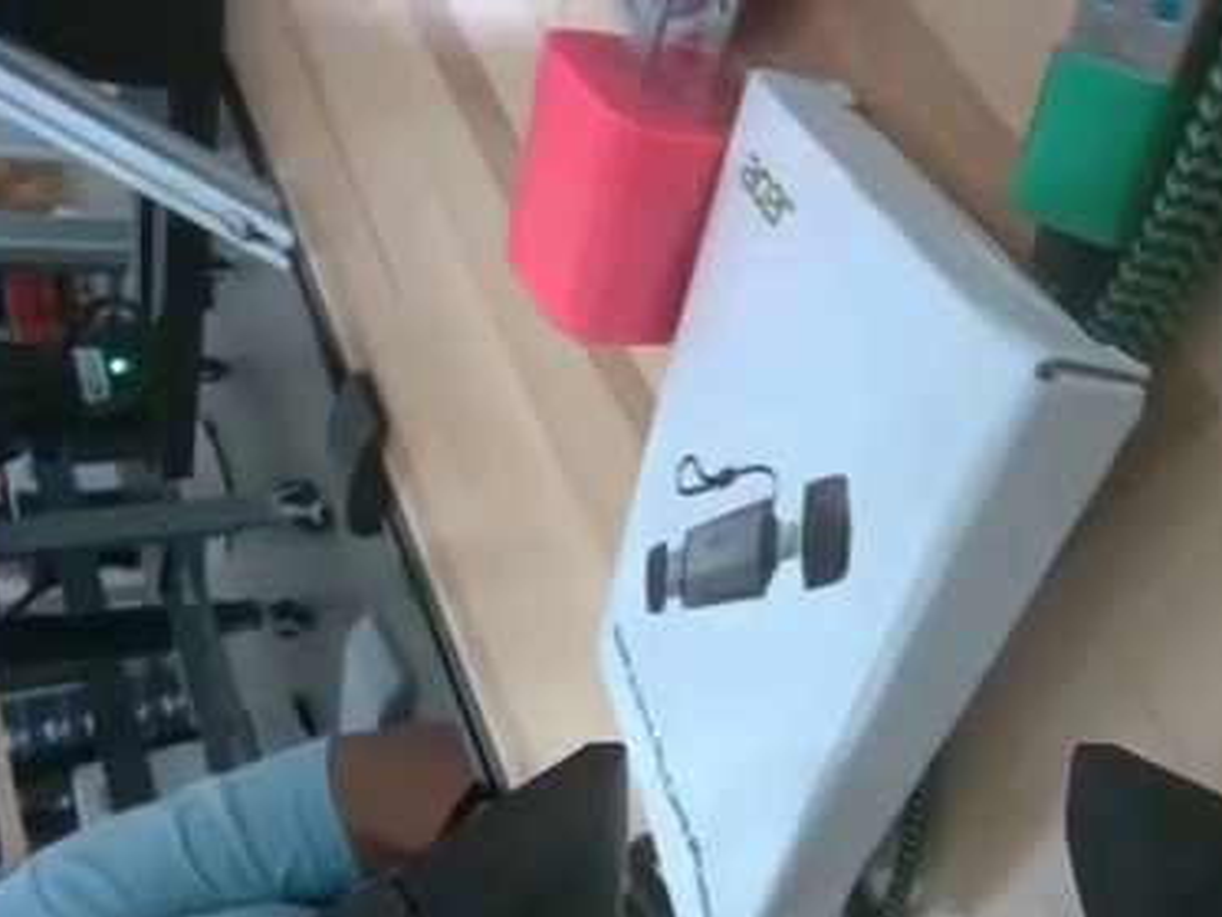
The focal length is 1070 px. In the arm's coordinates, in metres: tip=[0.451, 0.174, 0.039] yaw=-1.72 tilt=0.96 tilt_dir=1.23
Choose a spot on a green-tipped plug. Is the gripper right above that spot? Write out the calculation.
Green-tipped plug: at (1105, 129)
Going straight down, the gripper lands at: (1135, 700)
Gap right in the image ≈ 0.005 m (as if seen from straight overhead; perspective puts the point's pixel left of the landing spot)
Gap up in the image ≈ 0.066 m
Image right, in the arm's axes = (cos(yaw), sin(yaw)) = (cos(-1.72), sin(-1.72)) = (-0.149, -0.989)
Image up, in the arm's axes = (-sin(yaw), cos(yaw)) = (0.989, -0.149)
Move = gap right × image right + gap up × image up = 0.005 × (-0.149, -0.989) + 0.066 × (0.989, -0.149) = (0.065, -0.015) m
Target = tip + move = (0.451, 0.174) + (0.065, -0.015) = (0.516, 0.159) m
Length of the move = √(0.065² + (-0.015)²) = 0.067 m
Lined up (within 0.02 m)? 0.067 ≥ 0.02, so no
